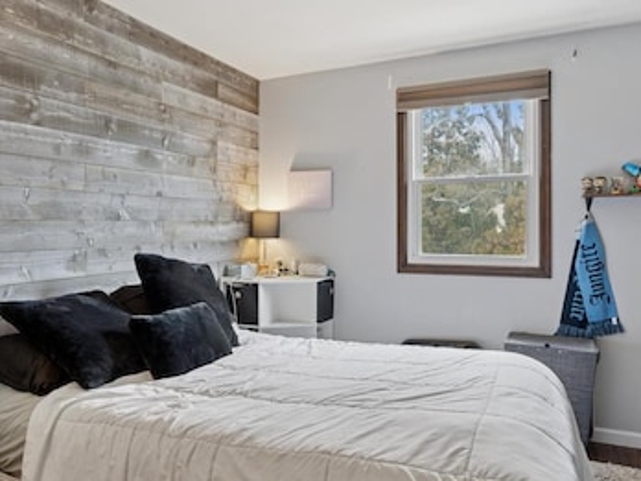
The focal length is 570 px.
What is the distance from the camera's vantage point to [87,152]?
2.86 m

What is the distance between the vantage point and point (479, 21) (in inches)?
141

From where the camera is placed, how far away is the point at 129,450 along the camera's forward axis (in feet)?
5.83

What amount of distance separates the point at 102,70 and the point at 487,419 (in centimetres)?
249

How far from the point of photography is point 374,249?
4.31 m

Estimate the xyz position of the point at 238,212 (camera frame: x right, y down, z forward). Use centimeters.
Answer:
(-64, -21, 438)

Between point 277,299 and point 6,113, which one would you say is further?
point 277,299

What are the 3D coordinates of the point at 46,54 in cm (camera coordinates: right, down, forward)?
(-131, -89, 261)

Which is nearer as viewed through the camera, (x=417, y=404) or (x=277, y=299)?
(x=417, y=404)

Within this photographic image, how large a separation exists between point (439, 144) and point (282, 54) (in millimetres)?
1281

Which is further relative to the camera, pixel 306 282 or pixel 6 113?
pixel 306 282

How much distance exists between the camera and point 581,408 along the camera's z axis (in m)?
3.52

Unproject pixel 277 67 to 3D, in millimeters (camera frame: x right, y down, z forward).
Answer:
(-340, -1302, 4333)

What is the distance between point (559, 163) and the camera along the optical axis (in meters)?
3.87

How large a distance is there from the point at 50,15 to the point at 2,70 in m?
0.43

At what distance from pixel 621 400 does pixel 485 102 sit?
2.06 metres

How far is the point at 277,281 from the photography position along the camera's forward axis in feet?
13.1

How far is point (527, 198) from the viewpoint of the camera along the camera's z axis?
4.00 m

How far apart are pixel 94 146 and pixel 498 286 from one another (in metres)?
2.73

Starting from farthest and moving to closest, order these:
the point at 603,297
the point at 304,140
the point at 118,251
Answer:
the point at 304,140, the point at 603,297, the point at 118,251

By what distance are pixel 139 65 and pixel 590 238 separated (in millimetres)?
2925

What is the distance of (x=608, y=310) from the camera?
375cm

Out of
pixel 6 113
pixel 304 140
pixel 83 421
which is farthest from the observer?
pixel 304 140
